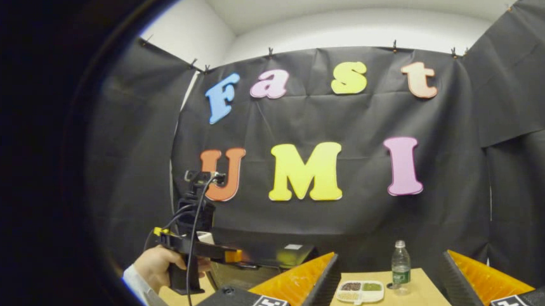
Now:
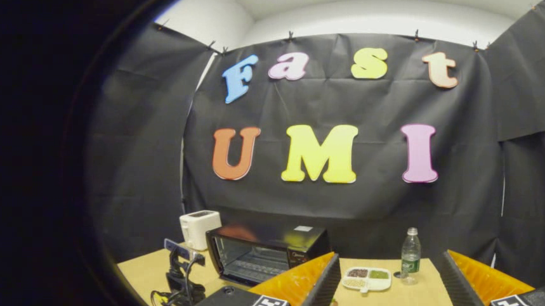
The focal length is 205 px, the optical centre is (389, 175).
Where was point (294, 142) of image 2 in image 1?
[279, 162]
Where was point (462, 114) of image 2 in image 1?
[443, 123]
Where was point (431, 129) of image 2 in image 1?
[413, 141]
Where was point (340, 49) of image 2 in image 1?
[319, 65]
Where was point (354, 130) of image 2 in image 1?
[338, 147]
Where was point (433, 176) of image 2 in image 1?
[418, 187]
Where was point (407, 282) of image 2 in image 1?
[399, 292]
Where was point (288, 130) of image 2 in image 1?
[273, 150]
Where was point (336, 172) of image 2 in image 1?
[322, 189]
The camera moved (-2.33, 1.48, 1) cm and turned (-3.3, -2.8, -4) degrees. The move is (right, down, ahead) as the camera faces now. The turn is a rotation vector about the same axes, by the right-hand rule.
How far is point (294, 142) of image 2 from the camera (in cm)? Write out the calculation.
In image 1: (279, 162)
Lens distortion: too large to triangulate
Depth by eye ≈ 89.2 cm
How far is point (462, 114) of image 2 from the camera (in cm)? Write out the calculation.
In image 1: (443, 123)
Lens distortion: too large to triangulate
Depth by eye ≈ 94.0 cm
